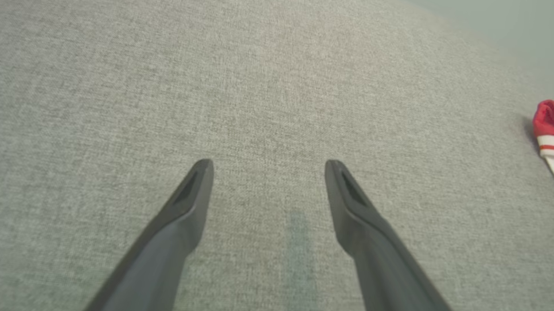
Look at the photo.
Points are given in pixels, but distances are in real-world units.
Going straight from the spot at pixel (139, 259) to the spot at pixel (492, 223) covers 17.6 cm.
The spot at pixel (310, 166) has a depth from the camera of 13.6 cm.
Between the spot at pixel (286, 73) and the spot at pixel (321, 200), the one lying at greater depth is the spot at pixel (286, 73).
In this image, the depth of the spot at pixel (492, 223) is roughly 15.7 cm.
The depth of the spot at pixel (292, 33) is 19.4 cm.
